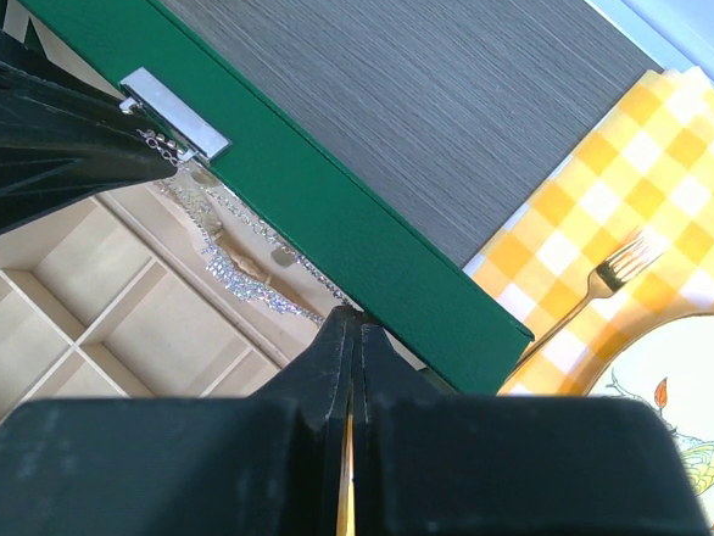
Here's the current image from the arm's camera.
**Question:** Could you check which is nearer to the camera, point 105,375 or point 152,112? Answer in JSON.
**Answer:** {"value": "point 152,112"}

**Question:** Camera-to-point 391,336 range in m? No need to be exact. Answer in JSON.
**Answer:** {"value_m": 0.13}

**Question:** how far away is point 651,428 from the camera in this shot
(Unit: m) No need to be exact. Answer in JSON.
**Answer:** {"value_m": 0.03}

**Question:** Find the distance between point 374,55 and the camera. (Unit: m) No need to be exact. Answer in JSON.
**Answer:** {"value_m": 0.36}

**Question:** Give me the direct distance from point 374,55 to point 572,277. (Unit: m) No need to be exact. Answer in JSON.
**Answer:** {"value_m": 0.22}

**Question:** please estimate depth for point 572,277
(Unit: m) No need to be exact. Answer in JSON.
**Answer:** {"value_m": 0.35}

